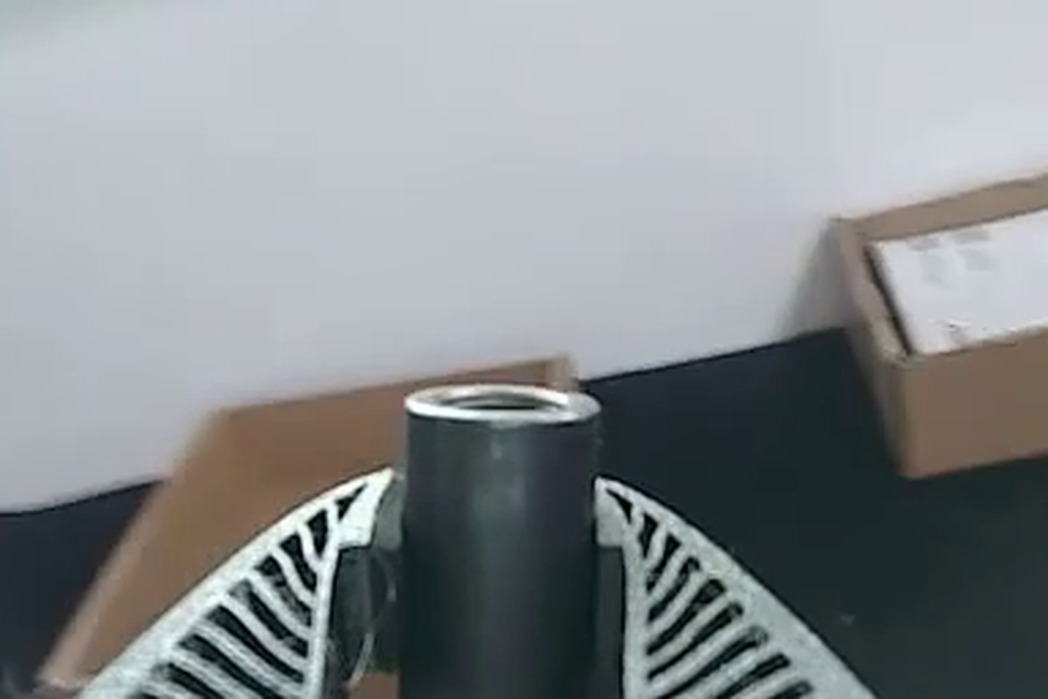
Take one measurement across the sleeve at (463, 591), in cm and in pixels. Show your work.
True span ≈ 2.2 cm
Endpoints: (377, 591), (599, 591)
Span in the image = 599 - 377 = 222 px
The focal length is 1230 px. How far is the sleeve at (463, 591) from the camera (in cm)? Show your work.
Distance = focal length * true span / span in the image = 1230 * 2.2 / 222 = 12.2 cm
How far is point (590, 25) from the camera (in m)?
0.47
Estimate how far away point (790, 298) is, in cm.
52.9
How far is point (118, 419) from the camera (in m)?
0.57
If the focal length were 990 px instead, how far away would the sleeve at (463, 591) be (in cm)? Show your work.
Distance = focal length * true span / span in the image = 990 * 2.2 / 222 = 9.8 cm
